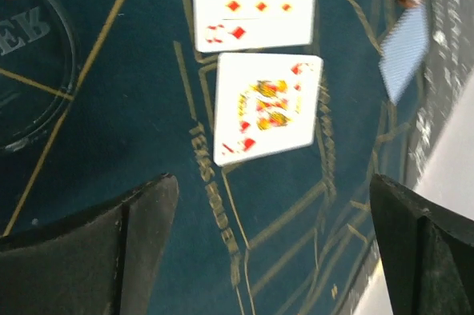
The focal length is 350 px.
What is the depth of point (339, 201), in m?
0.340
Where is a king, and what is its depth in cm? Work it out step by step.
Pixel: (267, 107)
Opposite edges: (266, 155), (270, 54)
Size in the image = sqrt((270 - 266)^2 + (155 - 54)^2) = 101 px
Physical size ≈ 6.5 cm
Distance = focal length * physical size / size in the image = 350 * 6.5 / 101 = 22.5 cm
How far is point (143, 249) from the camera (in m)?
0.113
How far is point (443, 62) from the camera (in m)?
0.525
